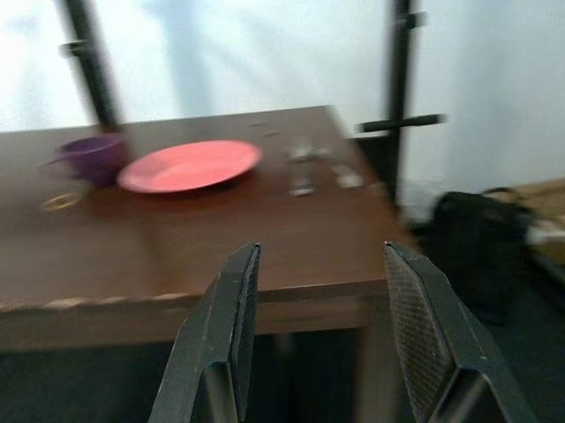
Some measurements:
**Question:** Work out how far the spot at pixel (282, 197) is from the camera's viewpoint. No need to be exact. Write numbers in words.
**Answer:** Four hundred thirty-five millimetres.

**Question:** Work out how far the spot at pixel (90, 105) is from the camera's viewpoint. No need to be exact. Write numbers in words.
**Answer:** Nine hundred eighty-five millimetres.

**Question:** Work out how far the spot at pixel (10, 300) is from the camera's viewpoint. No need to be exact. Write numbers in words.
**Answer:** Three hundred ten millimetres.

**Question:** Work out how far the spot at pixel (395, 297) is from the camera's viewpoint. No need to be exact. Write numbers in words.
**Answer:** Ninety-nine millimetres.

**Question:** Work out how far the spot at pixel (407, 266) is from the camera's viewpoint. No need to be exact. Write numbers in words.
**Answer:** Eighty-nine millimetres.

